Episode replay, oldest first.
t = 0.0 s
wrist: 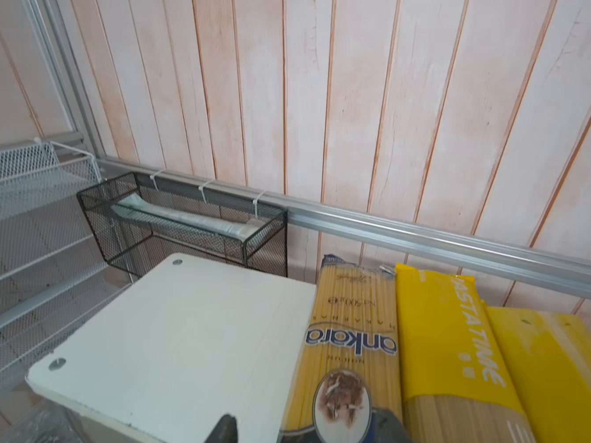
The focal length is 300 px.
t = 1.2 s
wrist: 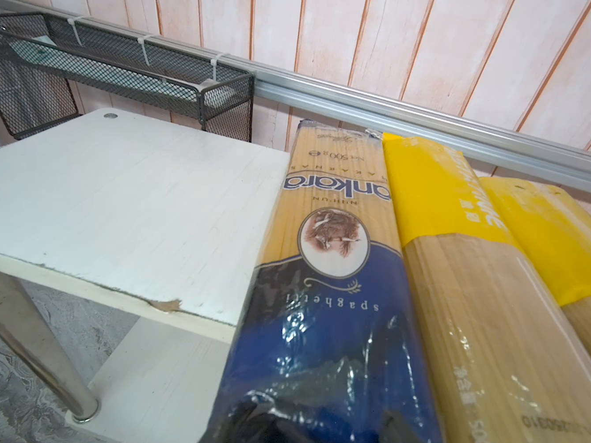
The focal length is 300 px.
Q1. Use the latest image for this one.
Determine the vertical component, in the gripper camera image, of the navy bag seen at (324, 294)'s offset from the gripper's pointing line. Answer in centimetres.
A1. up: 1.4

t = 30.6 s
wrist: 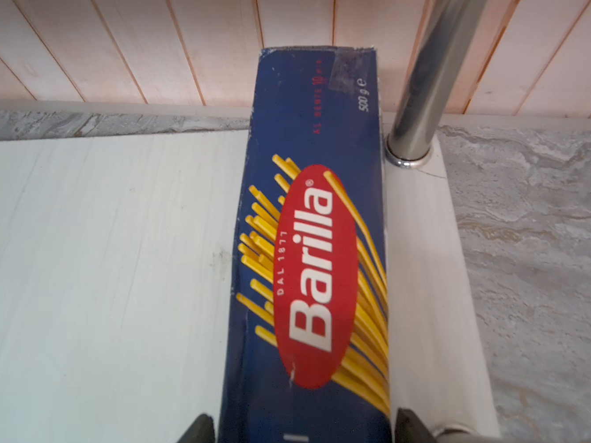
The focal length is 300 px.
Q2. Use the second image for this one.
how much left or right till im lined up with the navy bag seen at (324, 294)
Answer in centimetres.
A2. right: 1.2

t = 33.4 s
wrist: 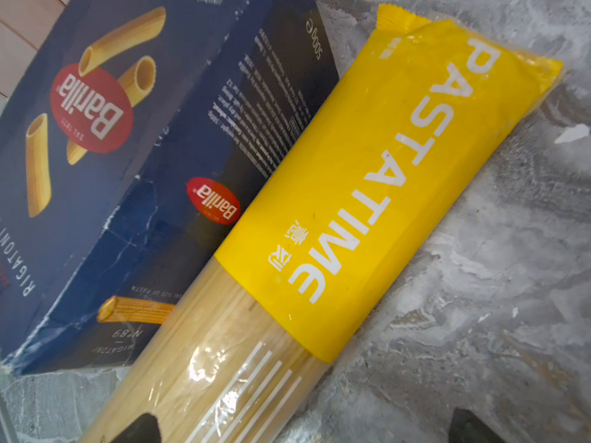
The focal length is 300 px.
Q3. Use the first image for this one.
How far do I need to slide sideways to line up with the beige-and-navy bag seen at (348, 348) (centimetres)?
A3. right: 4.2

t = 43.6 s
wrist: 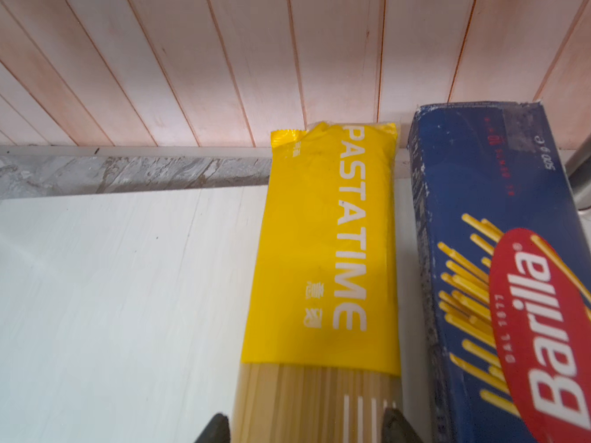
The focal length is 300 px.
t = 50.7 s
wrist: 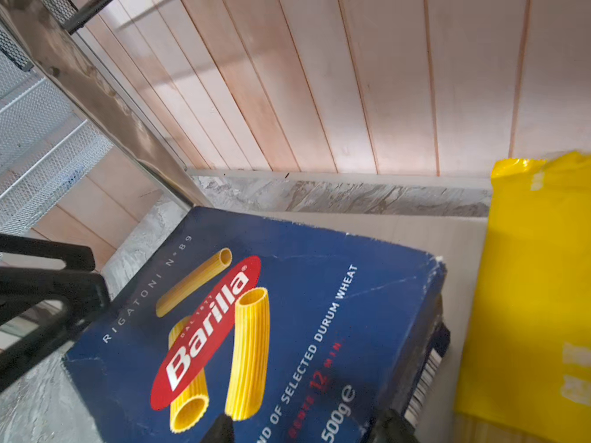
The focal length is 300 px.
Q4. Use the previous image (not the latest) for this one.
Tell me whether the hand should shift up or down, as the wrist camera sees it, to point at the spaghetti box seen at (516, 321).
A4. up

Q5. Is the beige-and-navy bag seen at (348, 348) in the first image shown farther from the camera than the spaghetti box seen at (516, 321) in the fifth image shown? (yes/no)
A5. Yes.

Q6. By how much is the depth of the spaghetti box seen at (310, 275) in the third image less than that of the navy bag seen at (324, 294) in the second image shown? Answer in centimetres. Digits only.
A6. 2.3

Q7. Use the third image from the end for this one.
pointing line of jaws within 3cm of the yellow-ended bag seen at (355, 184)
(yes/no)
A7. No.

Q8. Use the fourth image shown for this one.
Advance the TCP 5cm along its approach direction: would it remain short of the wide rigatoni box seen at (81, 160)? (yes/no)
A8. Yes.

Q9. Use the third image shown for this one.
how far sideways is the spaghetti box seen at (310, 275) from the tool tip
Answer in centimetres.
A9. right: 0.5

